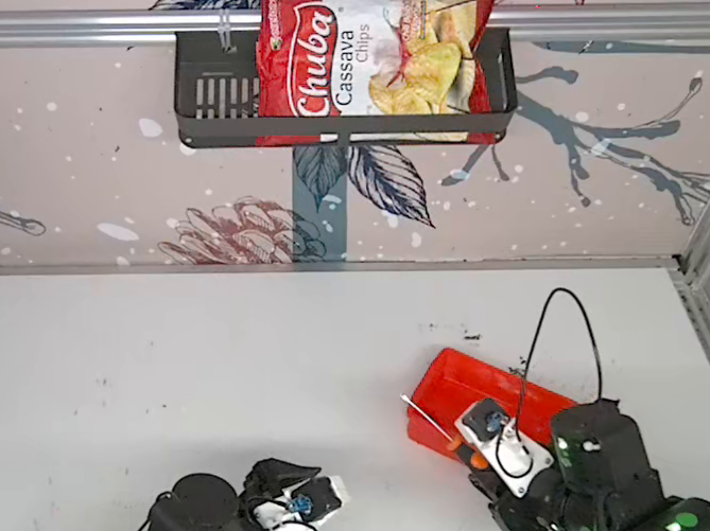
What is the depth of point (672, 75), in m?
1.03
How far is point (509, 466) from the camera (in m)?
0.71
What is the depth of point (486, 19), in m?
0.88
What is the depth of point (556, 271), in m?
1.25
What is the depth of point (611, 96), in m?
1.05
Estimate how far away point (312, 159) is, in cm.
113.4
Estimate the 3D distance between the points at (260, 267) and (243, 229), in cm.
7.7
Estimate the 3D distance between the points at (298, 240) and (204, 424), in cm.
35.5
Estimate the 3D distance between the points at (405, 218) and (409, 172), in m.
0.09
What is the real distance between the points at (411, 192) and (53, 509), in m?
0.69
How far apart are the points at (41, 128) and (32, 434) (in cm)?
42.7
